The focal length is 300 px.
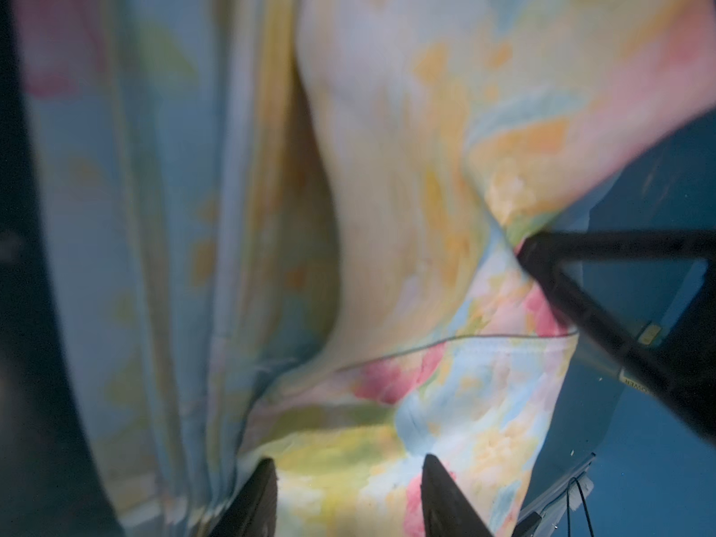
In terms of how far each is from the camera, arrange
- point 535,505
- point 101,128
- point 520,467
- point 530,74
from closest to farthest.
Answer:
point 101,128 → point 530,74 → point 520,467 → point 535,505

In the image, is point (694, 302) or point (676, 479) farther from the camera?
point (676, 479)

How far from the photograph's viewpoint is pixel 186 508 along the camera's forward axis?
0.082m

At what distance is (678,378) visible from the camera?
97mm

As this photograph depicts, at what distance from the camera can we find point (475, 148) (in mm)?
78

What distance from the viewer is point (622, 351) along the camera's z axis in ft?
0.345

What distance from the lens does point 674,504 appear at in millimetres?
438

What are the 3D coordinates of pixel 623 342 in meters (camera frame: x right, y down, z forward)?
(0.091, 0.024, 0.105)

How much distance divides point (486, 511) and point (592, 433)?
15.10 inches

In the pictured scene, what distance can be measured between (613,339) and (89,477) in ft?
0.517

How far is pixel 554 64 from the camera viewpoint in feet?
0.247

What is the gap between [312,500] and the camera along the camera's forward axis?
0.334ft

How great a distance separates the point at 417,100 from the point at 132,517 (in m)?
0.117

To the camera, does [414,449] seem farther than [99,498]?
Yes

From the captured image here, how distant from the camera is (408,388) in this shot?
10.6 centimetres

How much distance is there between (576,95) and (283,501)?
0.464 feet

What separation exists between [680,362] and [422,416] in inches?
3.34

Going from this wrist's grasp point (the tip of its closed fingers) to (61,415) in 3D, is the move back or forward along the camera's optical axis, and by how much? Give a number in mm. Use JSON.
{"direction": "back", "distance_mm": 35}

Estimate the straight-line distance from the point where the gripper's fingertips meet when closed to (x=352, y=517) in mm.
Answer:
42

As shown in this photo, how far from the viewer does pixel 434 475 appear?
80 mm

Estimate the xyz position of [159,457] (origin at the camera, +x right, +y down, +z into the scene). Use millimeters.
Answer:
(-50, 45, 73)

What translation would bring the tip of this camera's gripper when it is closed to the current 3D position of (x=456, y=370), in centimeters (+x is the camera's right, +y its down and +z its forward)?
(4.0, -1.6, 2.4)

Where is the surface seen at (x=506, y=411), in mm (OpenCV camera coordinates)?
(69, 62, 139)

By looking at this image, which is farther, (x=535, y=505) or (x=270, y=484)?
(x=535, y=505)

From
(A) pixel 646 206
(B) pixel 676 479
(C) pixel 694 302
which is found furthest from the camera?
(B) pixel 676 479

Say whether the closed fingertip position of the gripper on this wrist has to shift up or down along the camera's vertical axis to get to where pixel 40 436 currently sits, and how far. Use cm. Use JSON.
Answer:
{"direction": "up", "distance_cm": 2.2}

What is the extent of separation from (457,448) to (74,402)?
0.133 m
